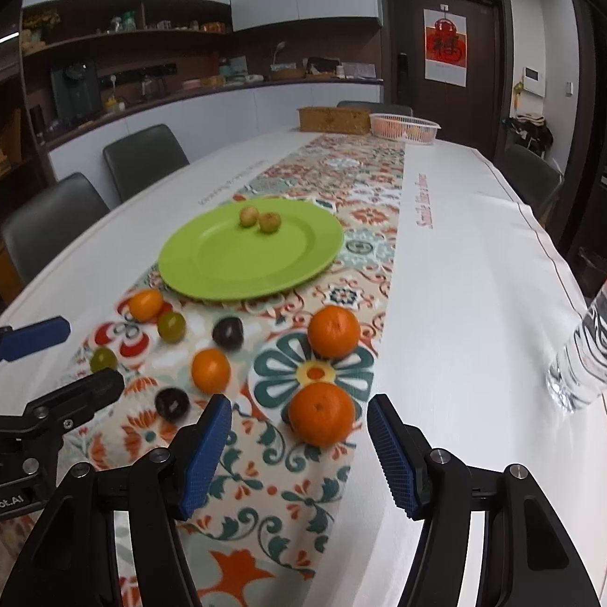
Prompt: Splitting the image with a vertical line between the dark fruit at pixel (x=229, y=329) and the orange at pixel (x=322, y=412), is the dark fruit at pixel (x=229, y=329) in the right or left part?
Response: left

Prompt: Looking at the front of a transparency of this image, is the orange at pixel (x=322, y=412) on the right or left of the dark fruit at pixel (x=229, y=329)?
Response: right

